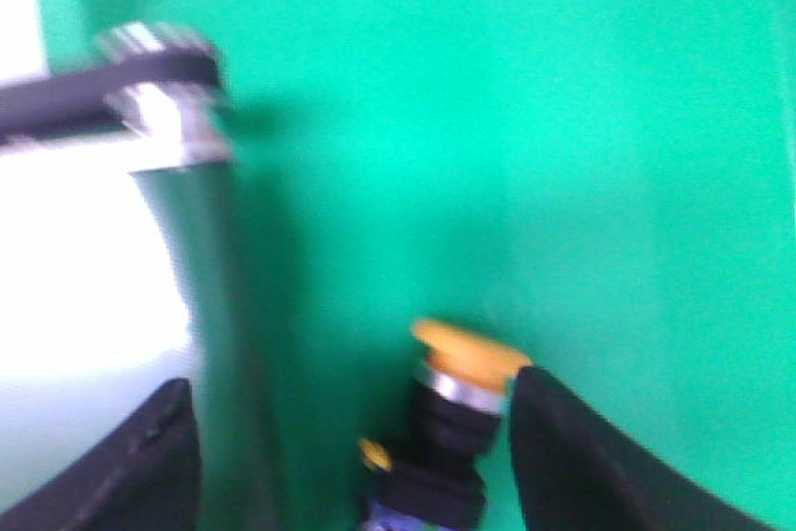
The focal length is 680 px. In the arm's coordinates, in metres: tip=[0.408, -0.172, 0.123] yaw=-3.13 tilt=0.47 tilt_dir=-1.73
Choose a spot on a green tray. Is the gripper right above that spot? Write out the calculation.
Green tray: at (514, 132)
Spot straight below the gripper: (335, 371)
Offset right in the image ≈ 0.065 m
Offset up in the image ≈ 0.082 m
Image right, in the arm's axes = (cos(yaw), sin(yaw)) = (cos(-3.13), sin(-3.13)) = (-1.000, -0.012)
Image up, in the arm's axes = (-sin(yaw), cos(yaw)) = (0.012, -1.000)
Move = offset right × image right + offset up × image up = 0.065 × (-1.000, -0.012) + 0.082 × (0.012, -1.000) = (-0.064, -0.083) m
Target = tip + move = (0.408, -0.172) + (-0.064, -0.083) = (0.344, -0.255) m
Distance to move = √((-0.064)² + (-0.083)²) = 0.105 m
Lined up (within 0.02 m)? 0.105 ≥ 0.02, so no
